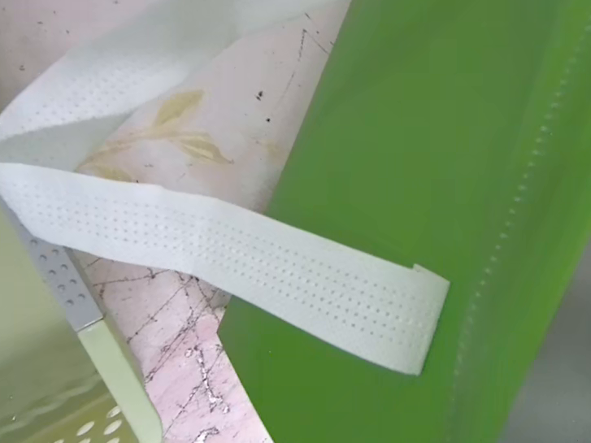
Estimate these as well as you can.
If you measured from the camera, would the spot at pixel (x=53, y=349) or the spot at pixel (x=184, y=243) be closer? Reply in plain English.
Looks like the spot at pixel (x=184, y=243).
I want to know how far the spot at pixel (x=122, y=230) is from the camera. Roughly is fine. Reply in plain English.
Approximately 157 millimetres.
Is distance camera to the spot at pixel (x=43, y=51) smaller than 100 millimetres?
no
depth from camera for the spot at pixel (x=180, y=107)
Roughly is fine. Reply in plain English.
The spot at pixel (x=180, y=107) sits about 324 millimetres away.
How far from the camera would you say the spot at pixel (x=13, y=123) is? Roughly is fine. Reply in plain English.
The depth is 167 millimetres.
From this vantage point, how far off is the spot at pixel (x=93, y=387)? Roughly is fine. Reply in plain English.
Depth: 335 millimetres.
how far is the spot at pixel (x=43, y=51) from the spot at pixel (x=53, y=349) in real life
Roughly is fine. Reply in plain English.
approx 142 millimetres
